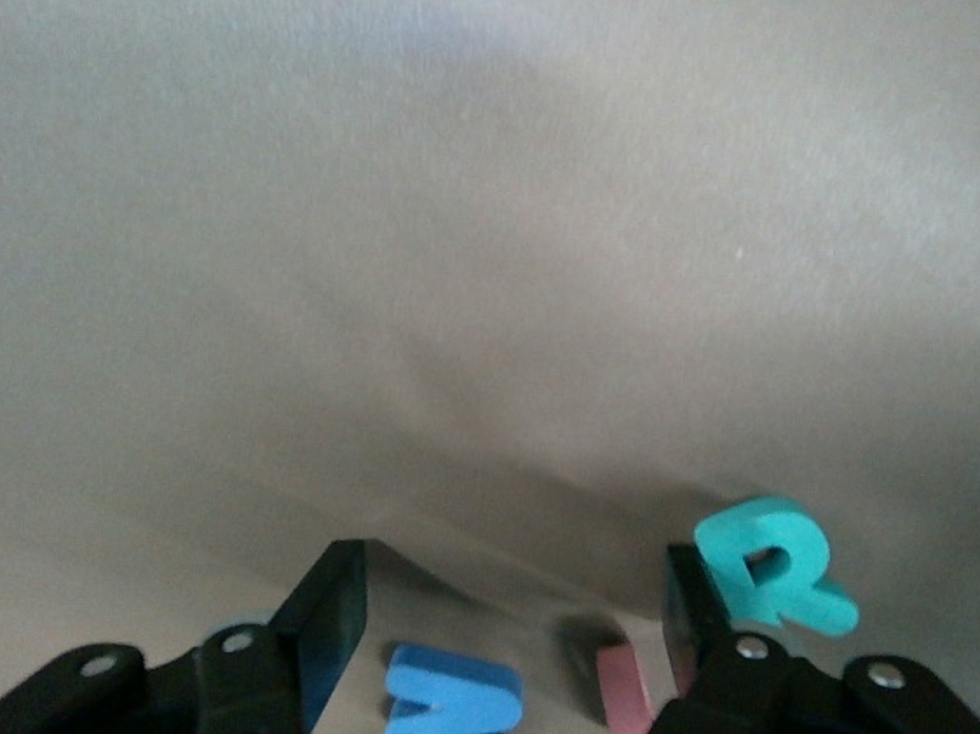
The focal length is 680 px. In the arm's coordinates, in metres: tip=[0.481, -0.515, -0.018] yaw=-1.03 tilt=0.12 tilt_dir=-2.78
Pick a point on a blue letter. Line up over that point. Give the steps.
Blue letter: at (450, 701)
Where the gripper would land: (514, 592)
Gap right in the image ~ -0.014 m
Gap up in the image ~ -0.017 m
Image right, in the arm's axes = (cos(yaw), sin(yaw)) = (cos(-1.03), sin(-1.03)) = (0.515, -0.857)
Image up, in the arm's axes = (-sin(yaw), cos(yaw)) = (0.857, 0.515)
Move = gap right * image right + gap up * image up = -0.014 * (0.515, -0.857) + (-0.017) * (0.857, 0.515) = (-0.022, 0.003) m
Target = tip + move = (0.481, -0.515) + (-0.022, 0.003) = (0.459, -0.512) m
Distance to move = sqrt((-0.022)**2 + 0.003**2) = 0.022 m
Lined up to begin with (within 0.02 m)? 0.022 >= 0.02, so no
